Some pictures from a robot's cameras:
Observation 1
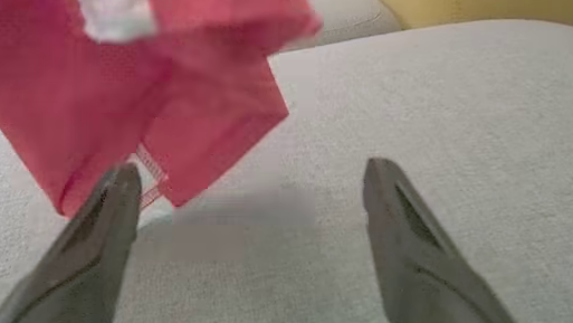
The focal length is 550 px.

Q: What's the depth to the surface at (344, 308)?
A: 9.2 inches
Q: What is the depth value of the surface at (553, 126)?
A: 13.2 inches
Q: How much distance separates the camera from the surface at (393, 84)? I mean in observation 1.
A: 15.9 inches
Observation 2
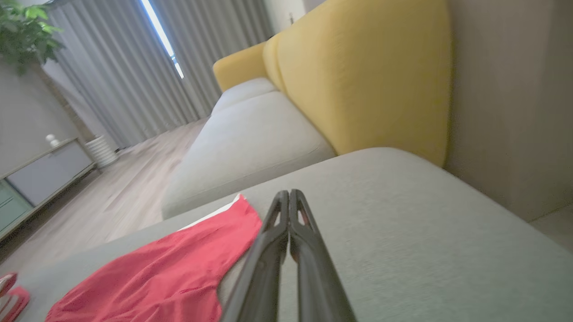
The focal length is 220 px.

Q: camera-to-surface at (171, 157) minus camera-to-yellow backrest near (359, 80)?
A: 69.0 inches
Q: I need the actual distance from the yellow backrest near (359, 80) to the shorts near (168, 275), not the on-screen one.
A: 20.9 inches
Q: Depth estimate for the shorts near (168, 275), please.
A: 11.4 inches
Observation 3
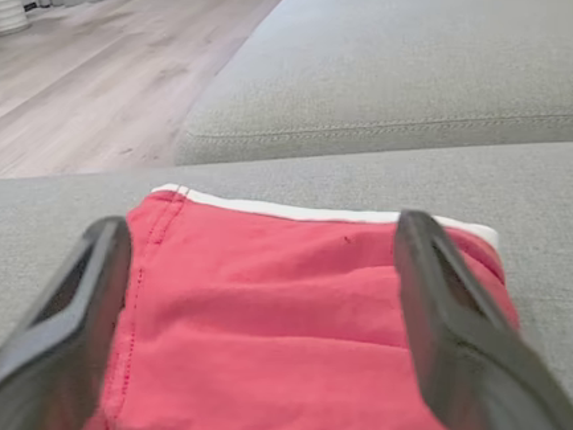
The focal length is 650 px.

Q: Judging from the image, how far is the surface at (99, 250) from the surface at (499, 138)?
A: 21.9 inches
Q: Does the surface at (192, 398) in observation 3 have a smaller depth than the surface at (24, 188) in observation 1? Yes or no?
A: Yes
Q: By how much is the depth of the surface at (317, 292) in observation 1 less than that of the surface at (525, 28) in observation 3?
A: 19.1 inches
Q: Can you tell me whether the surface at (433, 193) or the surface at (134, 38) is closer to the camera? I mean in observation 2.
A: The surface at (433, 193)
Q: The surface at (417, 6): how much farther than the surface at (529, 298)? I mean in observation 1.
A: 19.1 inches
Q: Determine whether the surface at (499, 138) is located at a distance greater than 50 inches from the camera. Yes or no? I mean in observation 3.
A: No
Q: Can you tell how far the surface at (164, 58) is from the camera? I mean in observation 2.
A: 128.4 inches
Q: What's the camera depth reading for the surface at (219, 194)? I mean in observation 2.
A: 24.8 inches
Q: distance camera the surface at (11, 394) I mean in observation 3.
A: 2.8 inches
